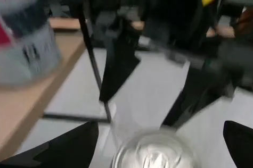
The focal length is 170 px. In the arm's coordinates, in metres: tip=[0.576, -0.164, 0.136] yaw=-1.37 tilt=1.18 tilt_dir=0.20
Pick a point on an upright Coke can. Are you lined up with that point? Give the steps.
Upright Coke can: pixel (155, 163)
Where the gripper would land, going straight down: (157, 152)
Offset right in the picture ≈ -0.001 m
Offset up in the picture ≈ -0.007 m
Picture right, in the arm's axes = (cos(yaw), sin(yaw)) = (cos(-1.37), sin(-1.37)) = (0.199, -0.980)
Picture up, in the arm's axes = (-sin(yaw), cos(yaw)) = (0.980, 0.199)
Move = offset right × picture right + offset up × picture up = -0.001 × (0.199, -0.980) + (-0.007) × (0.980, 0.199) = (-0.007, 0.000) m
New position = tip + move = (0.576, -0.164) + (-0.007, 0.000) = (0.569, -0.164) m
Length of the move = √((-0.007)² + 0.000²) = 0.007 m
Lined up (within 0.02 m)? 0.007 < 0.02, so yes
